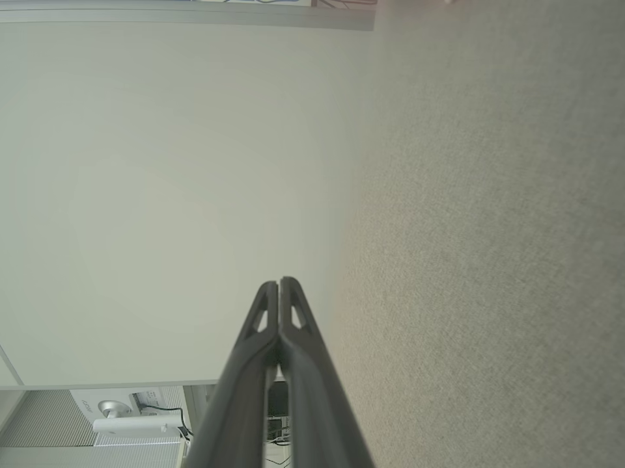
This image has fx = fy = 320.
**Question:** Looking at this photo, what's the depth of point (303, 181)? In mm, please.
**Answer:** roughly 741 millimetres

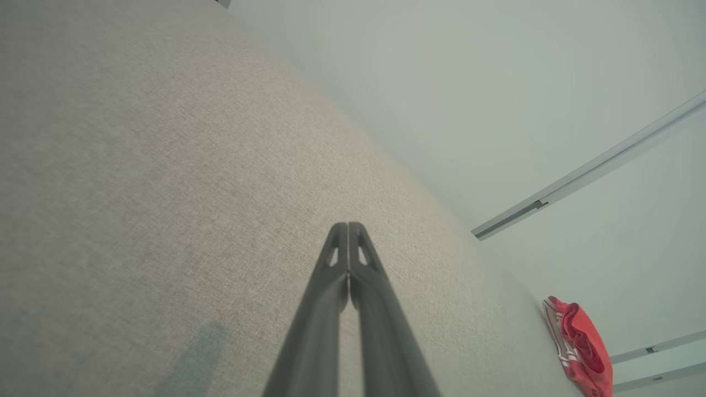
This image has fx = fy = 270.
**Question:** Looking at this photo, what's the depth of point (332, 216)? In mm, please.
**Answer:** roughly 253 millimetres

